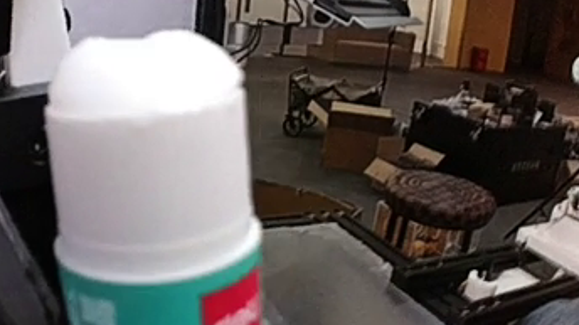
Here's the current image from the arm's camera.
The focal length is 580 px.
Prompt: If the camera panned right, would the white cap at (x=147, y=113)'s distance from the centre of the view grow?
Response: Yes.

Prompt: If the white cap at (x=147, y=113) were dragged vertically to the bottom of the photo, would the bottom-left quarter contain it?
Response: Yes.

